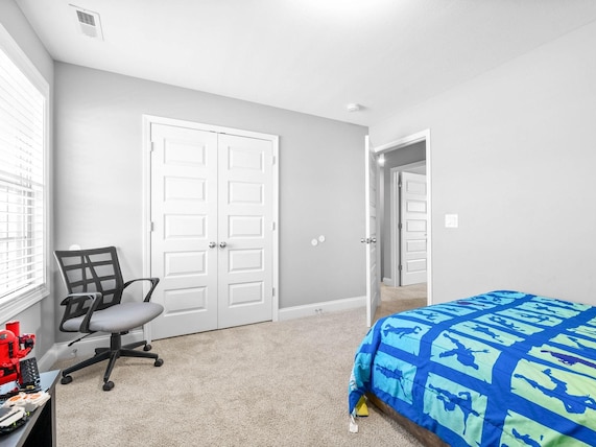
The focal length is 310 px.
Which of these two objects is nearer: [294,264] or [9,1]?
[9,1]

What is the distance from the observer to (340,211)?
4085 mm

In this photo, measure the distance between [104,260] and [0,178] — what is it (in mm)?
1088

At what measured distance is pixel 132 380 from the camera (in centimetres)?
224

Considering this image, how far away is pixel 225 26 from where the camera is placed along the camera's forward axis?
2.17 m

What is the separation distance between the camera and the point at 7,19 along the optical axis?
1846 mm

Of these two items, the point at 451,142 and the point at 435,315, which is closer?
the point at 435,315

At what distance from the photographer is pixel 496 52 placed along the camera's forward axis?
245cm

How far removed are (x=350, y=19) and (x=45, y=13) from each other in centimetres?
204

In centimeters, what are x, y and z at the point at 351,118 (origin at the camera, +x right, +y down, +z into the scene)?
(69, -136, 396)

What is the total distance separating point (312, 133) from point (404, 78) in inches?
51.2

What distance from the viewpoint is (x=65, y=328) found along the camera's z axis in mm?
2210

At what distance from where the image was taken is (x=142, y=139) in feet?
9.66

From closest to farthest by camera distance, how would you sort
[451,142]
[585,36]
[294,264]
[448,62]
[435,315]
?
[435,315], [585,36], [448,62], [451,142], [294,264]

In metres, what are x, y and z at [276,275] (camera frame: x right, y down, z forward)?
(-0.26, 0.61, 3.62)

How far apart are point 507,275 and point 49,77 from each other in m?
4.17

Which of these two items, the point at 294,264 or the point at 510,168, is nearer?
the point at 510,168

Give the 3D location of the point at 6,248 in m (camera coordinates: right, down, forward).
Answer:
(-1.87, 0.16, 1.98)

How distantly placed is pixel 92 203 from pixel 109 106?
905mm

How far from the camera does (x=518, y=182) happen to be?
252 centimetres

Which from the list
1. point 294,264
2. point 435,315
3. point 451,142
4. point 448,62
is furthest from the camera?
point 294,264

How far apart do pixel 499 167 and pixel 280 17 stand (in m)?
2.17

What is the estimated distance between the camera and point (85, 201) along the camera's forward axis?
8.94ft
